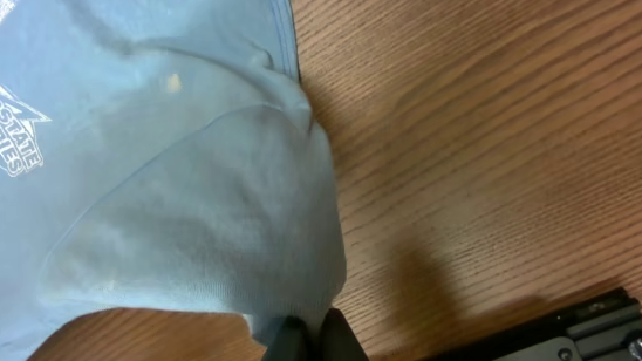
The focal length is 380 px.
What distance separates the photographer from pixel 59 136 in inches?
10.89

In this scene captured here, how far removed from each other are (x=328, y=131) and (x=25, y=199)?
24.8 centimetres

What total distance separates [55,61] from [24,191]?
0.362ft

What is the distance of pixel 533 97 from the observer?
249 millimetres

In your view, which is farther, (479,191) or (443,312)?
(443,312)

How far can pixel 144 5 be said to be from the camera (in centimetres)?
24.5

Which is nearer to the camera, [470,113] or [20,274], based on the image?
[470,113]

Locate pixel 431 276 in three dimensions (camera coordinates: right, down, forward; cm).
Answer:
(8.5, 7.3, 29.0)

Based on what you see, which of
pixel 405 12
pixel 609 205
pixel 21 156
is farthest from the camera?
pixel 21 156

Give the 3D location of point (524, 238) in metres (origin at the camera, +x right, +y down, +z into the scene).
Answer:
(0.147, 0.042, 0.276)

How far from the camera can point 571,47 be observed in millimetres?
239

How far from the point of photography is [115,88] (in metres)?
0.260

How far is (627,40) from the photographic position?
23.5 centimetres

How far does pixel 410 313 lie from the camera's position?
300 mm

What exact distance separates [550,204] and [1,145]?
1.338ft

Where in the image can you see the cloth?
[200,203]

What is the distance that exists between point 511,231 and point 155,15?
11.26 inches

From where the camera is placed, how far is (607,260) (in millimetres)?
275
